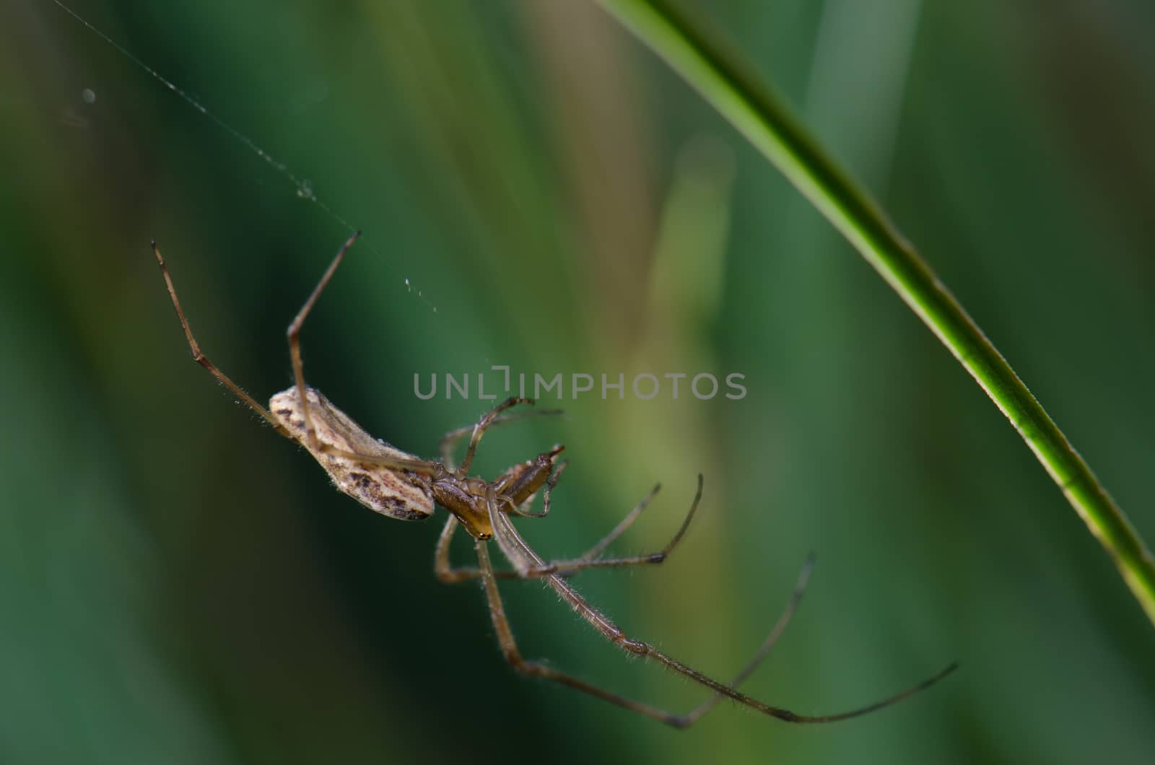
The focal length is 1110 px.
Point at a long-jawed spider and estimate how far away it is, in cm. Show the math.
Position in the image: (494, 521)
Opposite edges: (153, 250), (846, 718)
Size in the image = √((846 − 153)² + (718 − 250)²) = 836 px
Real size ≈ 2.8 cm
Distance from the camera = focal length × real size ÷ size in the image = 1110 × 2.8 ÷ 836 = 3.7 cm
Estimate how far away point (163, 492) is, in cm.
4.4
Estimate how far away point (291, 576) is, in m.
0.05
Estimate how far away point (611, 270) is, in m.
0.04
